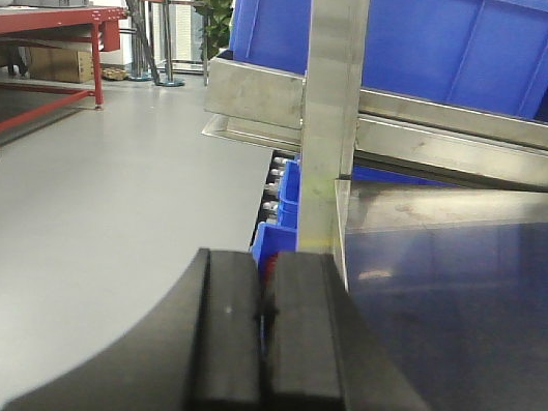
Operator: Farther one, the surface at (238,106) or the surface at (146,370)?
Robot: The surface at (238,106)
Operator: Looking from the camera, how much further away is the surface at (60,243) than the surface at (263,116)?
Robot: 57.4 in
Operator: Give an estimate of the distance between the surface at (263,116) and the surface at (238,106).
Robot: 1.3 in
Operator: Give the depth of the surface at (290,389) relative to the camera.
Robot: 2.9 in
